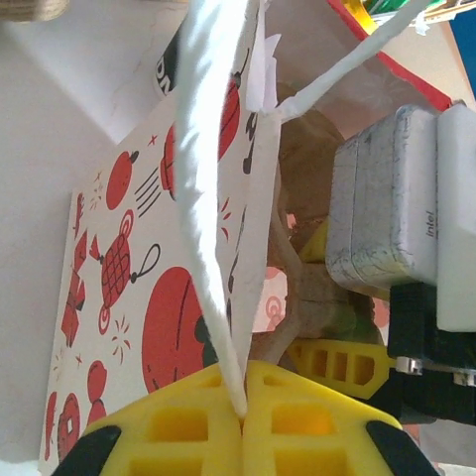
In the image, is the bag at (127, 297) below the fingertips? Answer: no
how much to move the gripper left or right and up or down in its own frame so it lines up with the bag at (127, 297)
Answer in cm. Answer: 5.1 cm to the left, then 2.7 cm down
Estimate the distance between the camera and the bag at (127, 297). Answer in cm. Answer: around 17.3 cm
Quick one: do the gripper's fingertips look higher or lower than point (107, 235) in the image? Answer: lower
